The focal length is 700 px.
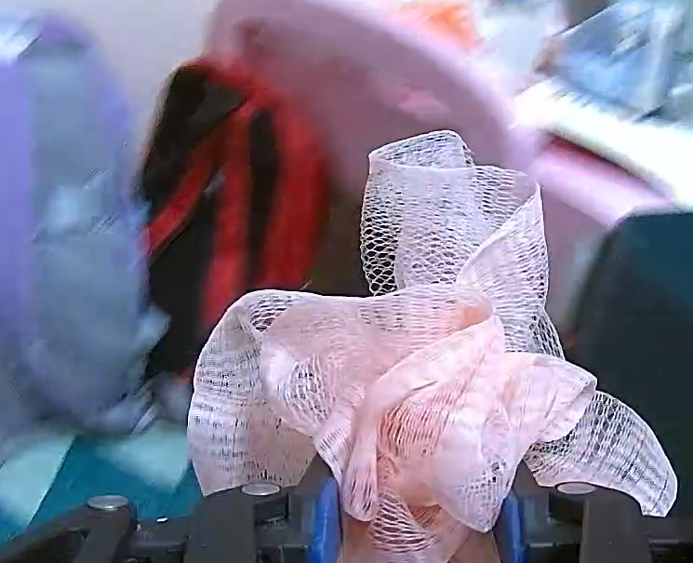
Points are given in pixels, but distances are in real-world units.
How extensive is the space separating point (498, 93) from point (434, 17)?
7.36 inches

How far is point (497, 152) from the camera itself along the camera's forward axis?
436mm

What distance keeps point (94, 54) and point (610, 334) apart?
0.555m

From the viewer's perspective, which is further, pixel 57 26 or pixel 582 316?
pixel 57 26

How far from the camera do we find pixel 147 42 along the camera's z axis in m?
0.751

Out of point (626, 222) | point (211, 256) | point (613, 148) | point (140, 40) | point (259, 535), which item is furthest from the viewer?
point (140, 40)

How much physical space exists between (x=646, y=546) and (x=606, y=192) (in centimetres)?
41.4

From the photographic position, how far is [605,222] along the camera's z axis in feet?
1.357

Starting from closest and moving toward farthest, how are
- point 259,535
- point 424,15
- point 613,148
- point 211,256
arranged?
point 259,535, point 613,148, point 424,15, point 211,256

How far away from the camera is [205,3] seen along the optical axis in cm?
76.5

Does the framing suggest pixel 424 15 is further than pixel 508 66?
No

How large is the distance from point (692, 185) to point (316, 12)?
0.351 m

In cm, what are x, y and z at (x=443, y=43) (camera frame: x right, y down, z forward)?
(6.7, -17.1, 47.6)

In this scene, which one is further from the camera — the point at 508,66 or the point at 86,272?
the point at 508,66

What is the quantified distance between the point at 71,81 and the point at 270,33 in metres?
0.207

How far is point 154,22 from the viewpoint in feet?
2.438

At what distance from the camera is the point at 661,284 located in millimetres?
334

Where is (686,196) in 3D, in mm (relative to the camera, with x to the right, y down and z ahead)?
(251, -64, 470)

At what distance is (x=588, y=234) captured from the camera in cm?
42.4

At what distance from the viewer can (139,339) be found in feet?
2.180

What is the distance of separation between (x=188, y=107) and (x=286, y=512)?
67.0 cm

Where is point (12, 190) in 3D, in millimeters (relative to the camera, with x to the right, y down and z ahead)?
(-306, -82, 580)

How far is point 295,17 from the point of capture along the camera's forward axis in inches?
24.39
